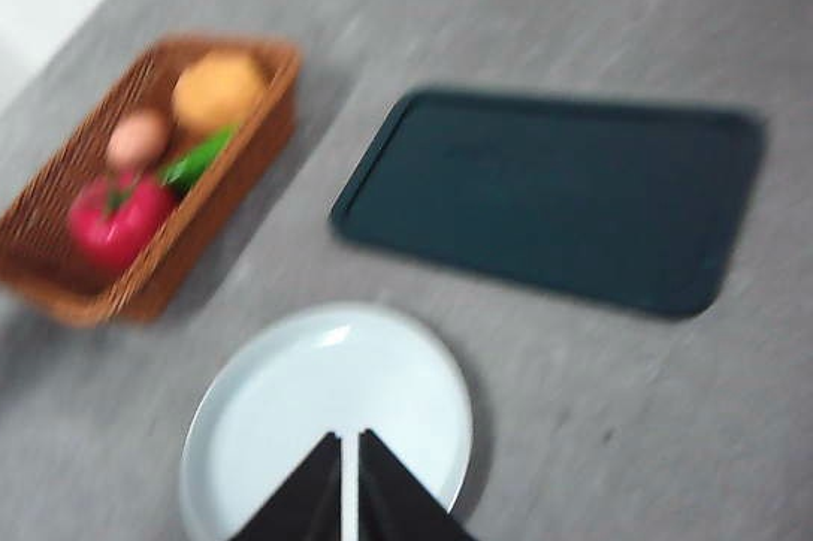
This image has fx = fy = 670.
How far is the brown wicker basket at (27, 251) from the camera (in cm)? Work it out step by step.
True size ≈ 28.1 cm
Edges: (45, 311), (246, 39)
Apparent size = √((246 - 45)² + (311 - 39)²) = 338 px
Depth = focal length · true size / apparent size = 670 · 28.1 / 338 = 55.7 cm
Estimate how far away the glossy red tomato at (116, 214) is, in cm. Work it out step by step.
True size ≈ 8.0 cm
Edges: (84, 255), (147, 175)
Apparent size = √((147 - 84)² + (255 - 175)²) = 102 px
Depth = focal length · true size / apparent size = 670 · 8.0 / 102 = 52.5 cm
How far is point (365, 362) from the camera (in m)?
0.437
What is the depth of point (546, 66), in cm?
52.6
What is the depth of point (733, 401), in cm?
34.9
